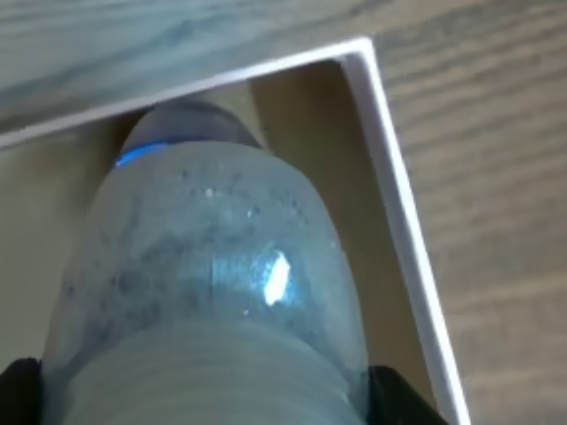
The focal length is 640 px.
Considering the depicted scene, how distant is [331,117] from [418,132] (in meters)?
0.04

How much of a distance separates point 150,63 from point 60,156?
0.04 metres

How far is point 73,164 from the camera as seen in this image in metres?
0.21

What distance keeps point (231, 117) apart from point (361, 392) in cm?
14.7

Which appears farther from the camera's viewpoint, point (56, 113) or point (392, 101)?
point (392, 101)

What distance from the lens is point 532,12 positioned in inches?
10.01

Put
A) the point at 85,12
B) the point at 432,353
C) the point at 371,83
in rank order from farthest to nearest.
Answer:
the point at 432,353 → the point at 371,83 → the point at 85,12

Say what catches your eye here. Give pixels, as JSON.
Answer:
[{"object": "clear plastic bottle", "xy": [205, 325]}]

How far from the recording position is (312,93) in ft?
0.77

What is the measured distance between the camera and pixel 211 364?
7.2cm

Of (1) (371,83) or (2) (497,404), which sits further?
(2) (497,404)

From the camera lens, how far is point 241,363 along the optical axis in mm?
74

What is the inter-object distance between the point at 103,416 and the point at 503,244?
221mm

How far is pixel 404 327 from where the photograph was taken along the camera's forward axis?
256 millimetres

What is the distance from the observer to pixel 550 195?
26.6 centimetres

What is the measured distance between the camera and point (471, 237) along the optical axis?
25.9cm

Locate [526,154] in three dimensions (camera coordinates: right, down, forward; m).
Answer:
(0.095, -0.023, 0.261)

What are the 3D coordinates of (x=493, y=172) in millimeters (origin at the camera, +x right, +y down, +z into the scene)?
(81, -16, 258)
